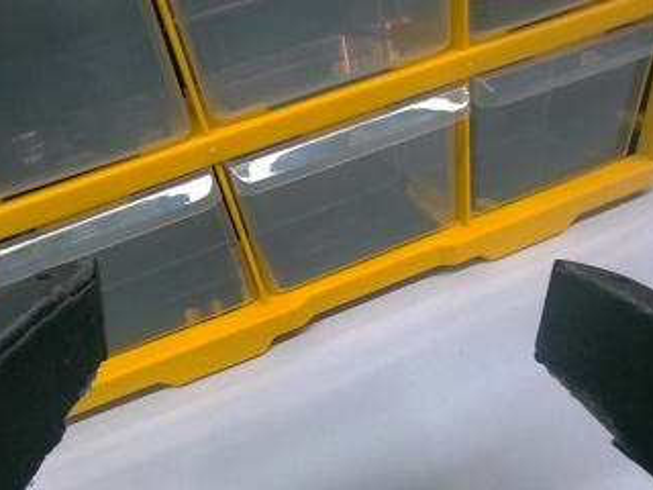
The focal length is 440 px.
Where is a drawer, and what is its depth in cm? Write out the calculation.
Position in the image: (345, 190)
Edge pixels: (249, 228), (454, 158)
Span in pixels = √((454 - 249)² + (228 - 158)²) = 217 px
Physical span ≈ 11.2 cm
Distance from the camera = focal length × physical span / span in pixels = 440 × 11.2 / 217 = 22.7 cm
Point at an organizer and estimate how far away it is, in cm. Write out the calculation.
Position in the image: (276, 50)
Edge pixels: (190, 60), (411, 60)
Span in pixels = 411 - 190 = 221 px
Physical span ≈ 9.7 cm
Distance from the camera = focal length × physical span / span in pixels = 440 × 9.7 / 221 = 19.3 cm
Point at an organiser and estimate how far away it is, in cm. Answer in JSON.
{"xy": [160, 239], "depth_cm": 20.5}
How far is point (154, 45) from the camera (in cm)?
16.6
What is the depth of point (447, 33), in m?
0.20
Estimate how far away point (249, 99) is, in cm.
18.6
